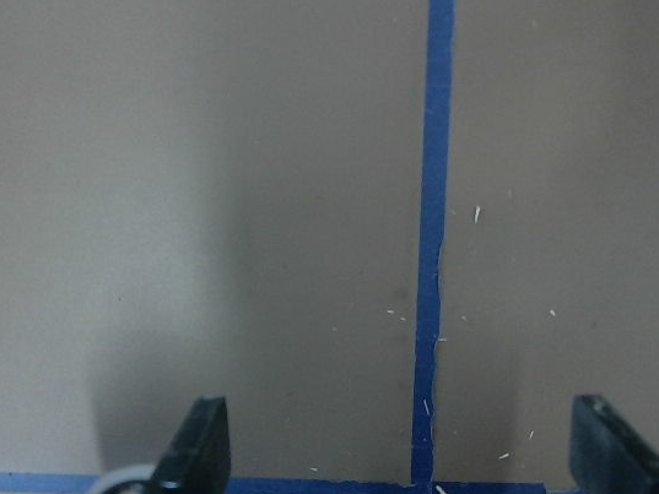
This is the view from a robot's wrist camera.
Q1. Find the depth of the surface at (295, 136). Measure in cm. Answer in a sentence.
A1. The distance from the camera to the surface at (295, 136) is 22.6 centimetres.

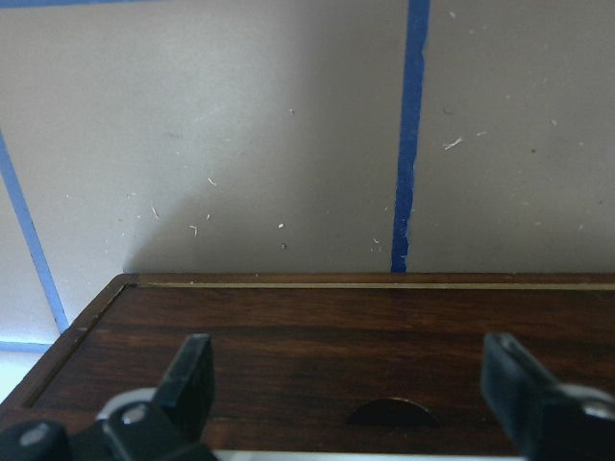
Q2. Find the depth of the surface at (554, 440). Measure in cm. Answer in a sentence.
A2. The distance from the camera to the surface at (554, 440) is 7.9 centimetres.

